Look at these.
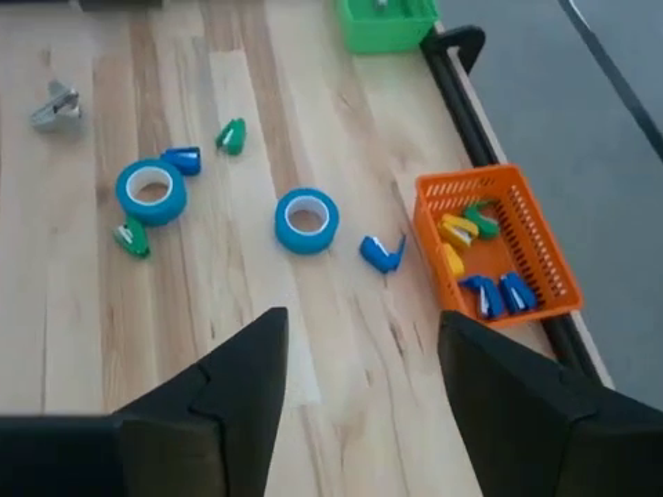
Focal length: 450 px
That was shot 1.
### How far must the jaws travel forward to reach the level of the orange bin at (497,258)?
32.9 centimetres

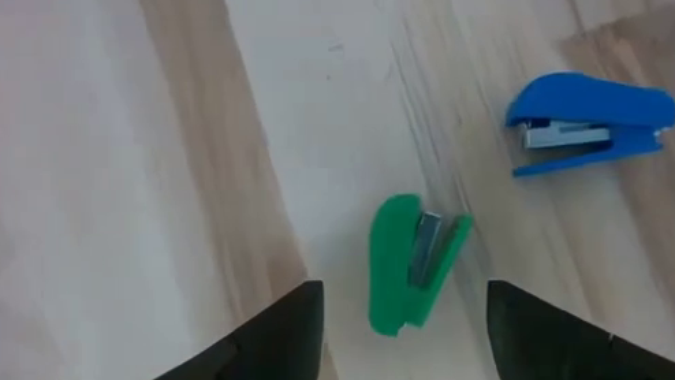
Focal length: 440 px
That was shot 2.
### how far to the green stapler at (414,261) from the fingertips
1.4 centimetres

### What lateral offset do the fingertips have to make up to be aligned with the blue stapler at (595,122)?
right 4.7 centimetres

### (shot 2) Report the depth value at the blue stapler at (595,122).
11.1 centimetres

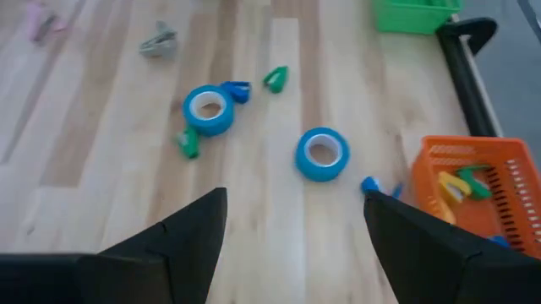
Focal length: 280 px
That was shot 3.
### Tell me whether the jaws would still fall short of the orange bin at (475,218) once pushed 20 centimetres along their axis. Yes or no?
no

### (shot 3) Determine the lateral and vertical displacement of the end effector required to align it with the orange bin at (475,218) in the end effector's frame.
right 22.5 centimetres, down 12.5 centimetres

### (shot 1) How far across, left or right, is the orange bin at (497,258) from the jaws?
right 16.8 centimetres

